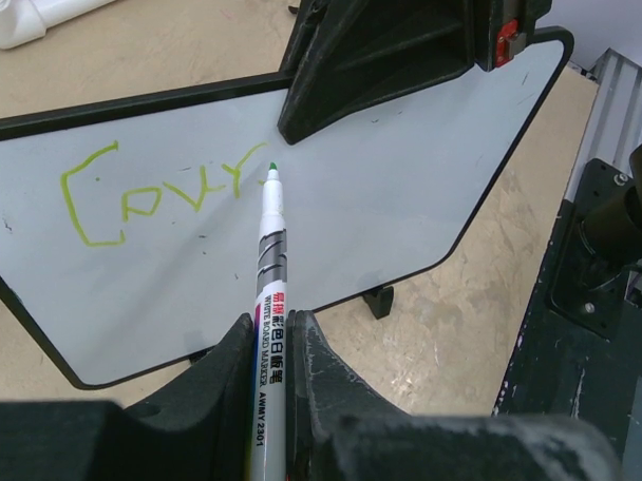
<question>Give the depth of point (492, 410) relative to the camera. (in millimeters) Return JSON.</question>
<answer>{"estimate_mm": 374}</answer>
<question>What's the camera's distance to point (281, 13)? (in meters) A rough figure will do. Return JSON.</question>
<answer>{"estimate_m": 0.49}</answer>
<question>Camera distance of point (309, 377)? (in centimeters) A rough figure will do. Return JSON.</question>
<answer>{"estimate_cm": 9}</answer>
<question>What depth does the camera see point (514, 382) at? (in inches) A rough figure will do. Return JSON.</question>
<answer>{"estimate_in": 15}</answer>
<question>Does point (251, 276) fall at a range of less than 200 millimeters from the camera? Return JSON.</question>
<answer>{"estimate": false}</answer>
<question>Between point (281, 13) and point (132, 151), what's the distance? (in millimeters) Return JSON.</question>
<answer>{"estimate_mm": 395}</answer>
